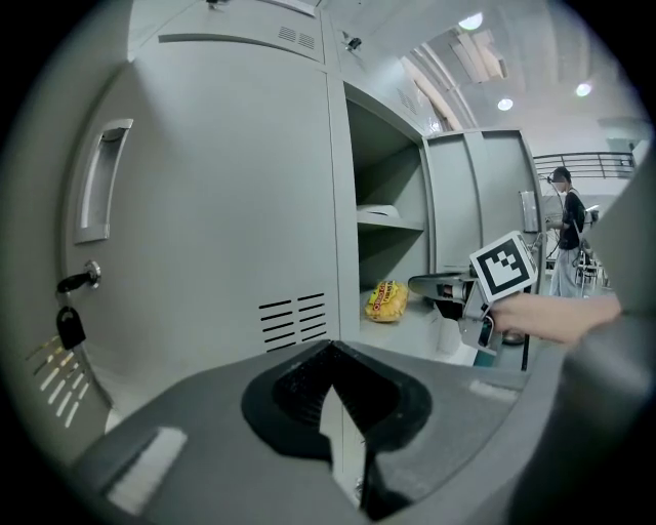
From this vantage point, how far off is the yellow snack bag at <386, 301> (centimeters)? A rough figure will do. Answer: around 28 centimeters
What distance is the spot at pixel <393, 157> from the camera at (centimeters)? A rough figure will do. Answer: around 39 centimeters
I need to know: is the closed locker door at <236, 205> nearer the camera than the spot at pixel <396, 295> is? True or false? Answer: true
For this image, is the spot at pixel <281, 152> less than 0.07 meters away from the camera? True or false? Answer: false
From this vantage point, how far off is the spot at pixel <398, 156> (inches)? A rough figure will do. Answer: around 15 inches
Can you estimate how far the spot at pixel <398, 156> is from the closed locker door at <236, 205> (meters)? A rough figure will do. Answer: around 0.47 meters
